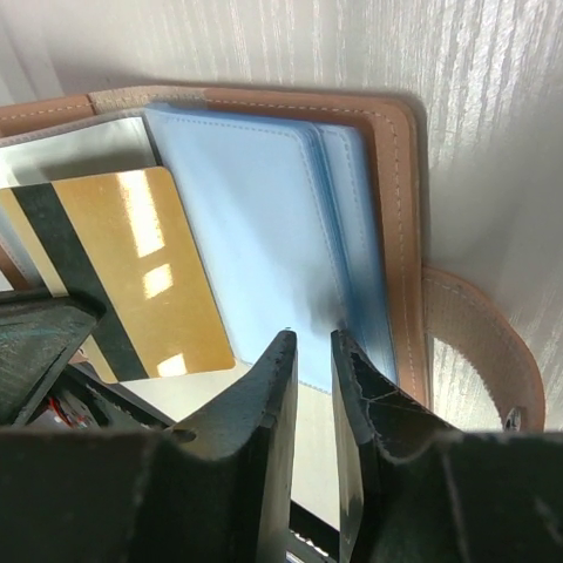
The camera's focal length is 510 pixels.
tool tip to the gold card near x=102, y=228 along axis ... 2.9 cm.
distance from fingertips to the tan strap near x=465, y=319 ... 4.7 cm.
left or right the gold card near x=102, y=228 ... Left.
